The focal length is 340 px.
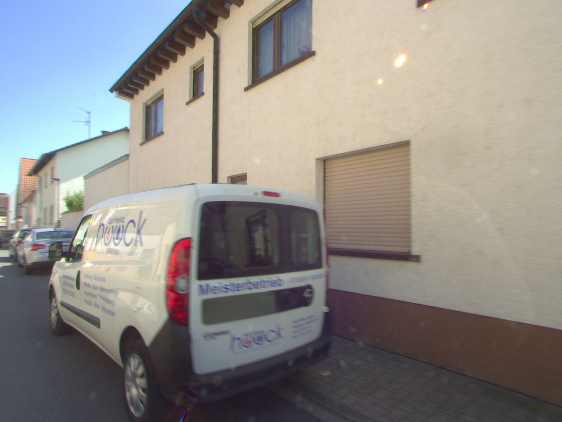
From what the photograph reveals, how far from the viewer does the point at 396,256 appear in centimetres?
410

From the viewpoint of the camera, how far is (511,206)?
10.5 ft

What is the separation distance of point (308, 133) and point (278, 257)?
9.83ft

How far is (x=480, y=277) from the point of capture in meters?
3.42

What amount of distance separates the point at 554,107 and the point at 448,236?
1484mm

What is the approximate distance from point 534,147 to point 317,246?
220 centimetres

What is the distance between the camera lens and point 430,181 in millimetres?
3865

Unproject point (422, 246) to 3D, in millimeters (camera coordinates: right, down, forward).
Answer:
(1634, 393, 3902)

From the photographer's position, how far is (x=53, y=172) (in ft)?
87.9

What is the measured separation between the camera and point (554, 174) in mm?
2987

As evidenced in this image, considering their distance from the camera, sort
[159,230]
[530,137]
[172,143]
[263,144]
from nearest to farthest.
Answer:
1. [159,230]
2. [530,137]
3. [263,144]
4. [172,143]

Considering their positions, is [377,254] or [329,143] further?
[329,143]

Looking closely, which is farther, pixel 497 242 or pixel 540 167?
pixel 497 242

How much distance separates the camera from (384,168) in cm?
451

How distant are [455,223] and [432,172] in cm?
61

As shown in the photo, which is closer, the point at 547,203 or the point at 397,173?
the point at 547,203

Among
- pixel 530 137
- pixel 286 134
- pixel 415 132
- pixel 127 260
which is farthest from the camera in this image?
pixel 286 134

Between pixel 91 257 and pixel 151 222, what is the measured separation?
56.0 inches

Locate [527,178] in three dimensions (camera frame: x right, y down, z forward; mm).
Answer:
(2297, -294, 3132)

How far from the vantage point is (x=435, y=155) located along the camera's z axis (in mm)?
3831

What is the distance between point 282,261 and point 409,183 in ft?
7.02

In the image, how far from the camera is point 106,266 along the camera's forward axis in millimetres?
3246

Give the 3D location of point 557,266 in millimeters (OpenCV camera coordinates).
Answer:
(2428, 463, 2927)
